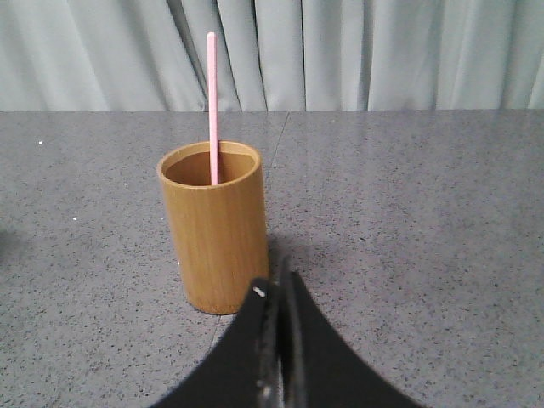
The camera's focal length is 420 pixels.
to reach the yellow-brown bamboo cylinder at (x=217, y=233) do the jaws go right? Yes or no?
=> No
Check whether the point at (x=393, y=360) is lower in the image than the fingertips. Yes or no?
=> Yes
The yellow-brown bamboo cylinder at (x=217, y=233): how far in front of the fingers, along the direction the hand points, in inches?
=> 7.3 inches
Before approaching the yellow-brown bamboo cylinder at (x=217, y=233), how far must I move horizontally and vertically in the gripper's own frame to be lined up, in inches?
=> Left by 1.7 inches, down by 2.6 inches
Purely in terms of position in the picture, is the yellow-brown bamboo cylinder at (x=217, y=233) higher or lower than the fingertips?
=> Higher
